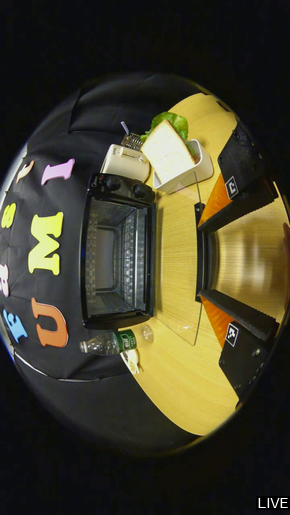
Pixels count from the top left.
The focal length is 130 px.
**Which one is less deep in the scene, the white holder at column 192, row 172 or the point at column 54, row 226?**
From the camera's viewpoint, the closer of the white holder at column 192, row 172 and the point at column 54, row 226 is the white holder at column 192, row 172.

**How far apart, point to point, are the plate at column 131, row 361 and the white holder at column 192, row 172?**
The actual distance between the plate at column 131, row 361 and the white holder at column 192, row 172 is close to 59.9 centimeters.

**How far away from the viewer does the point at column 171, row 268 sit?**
The point at column 171, row 268 has a depth from the camera of 26.0 centimeters.

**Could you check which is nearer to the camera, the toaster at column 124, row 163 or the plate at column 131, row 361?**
When the toaster at column 124, row 163 and the plate at column 131, row 361 are compared by distance to the camera, the closer is the toaster.

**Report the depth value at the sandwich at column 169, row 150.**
The distance between the lens and the sandwich at column 169, row 150 is 17.7 centimeters.

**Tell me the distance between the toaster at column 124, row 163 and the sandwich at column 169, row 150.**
In the real scene, the toaster at column 124, row 163 and the sandwich at column 169, row 150 are separated by 16.8 centimeters, point to point.

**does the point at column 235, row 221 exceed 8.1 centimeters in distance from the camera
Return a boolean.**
True

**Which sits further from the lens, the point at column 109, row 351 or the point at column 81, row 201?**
Ranking the point at column 81, row 201 and the point at column 109, row 351 by depth, the farther comes out as the point at column 81, row 201.

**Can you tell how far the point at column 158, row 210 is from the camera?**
Looking through the camera, the point at column 158, row 210 is about 30.3 centimeters away.

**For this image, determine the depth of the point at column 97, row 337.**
The point at column 97, row 337 is at a depth of 25.2 centimeters.

